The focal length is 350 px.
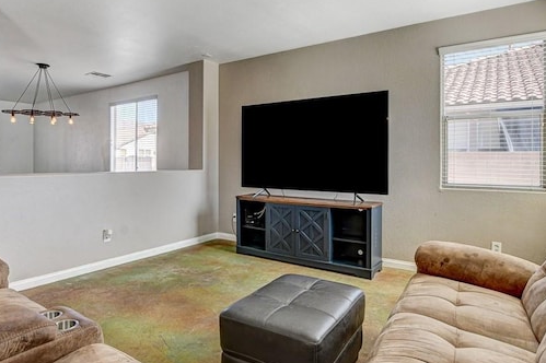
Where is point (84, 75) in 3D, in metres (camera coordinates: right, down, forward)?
(-3.32, -1.86, 5.82)

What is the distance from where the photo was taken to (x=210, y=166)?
5.12 meters

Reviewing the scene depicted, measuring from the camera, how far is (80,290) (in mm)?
3172

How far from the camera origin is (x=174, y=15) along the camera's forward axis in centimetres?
337

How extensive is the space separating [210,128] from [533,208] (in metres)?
3.89

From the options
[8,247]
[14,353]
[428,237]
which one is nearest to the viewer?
[14,353]

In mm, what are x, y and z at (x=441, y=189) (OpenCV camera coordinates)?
(1728, 76, 3663)

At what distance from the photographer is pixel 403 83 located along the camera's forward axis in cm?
379

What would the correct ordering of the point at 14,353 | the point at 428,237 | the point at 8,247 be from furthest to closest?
the point at 428,237 > the point at 8,247 > the point at 14,353

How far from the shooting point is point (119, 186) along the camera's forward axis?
4.02 meters

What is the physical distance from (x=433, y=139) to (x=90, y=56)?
458 cm

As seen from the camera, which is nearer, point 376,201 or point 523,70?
point 523,70

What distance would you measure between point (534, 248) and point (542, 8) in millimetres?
2163

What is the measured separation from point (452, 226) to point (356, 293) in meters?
2.07

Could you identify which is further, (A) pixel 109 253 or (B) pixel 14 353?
(A) pixel 109 253

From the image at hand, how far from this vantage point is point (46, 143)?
27.0 ft

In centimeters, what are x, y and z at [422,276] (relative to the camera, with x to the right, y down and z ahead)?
(93, 59, 224)

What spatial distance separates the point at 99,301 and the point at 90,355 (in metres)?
1.88

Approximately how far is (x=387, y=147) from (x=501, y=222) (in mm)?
1246

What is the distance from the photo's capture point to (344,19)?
352cm

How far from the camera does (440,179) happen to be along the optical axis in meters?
3.67

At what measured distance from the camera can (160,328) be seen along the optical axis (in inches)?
97.1
